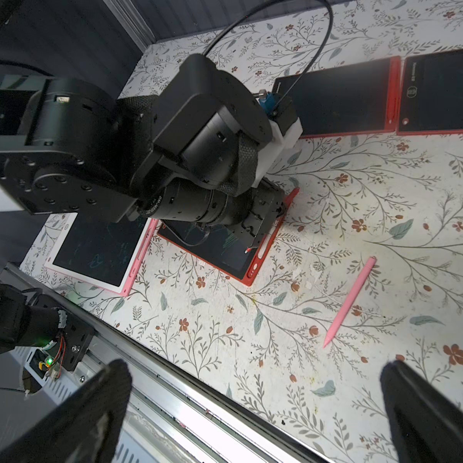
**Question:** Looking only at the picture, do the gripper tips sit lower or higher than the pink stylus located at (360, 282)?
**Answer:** lower

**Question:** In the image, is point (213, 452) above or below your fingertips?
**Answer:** below

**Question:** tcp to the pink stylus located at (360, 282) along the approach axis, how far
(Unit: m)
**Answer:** ~0.198 m

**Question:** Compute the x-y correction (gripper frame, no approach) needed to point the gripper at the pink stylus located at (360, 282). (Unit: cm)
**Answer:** 12.2 cm right, then 11.3 cm down

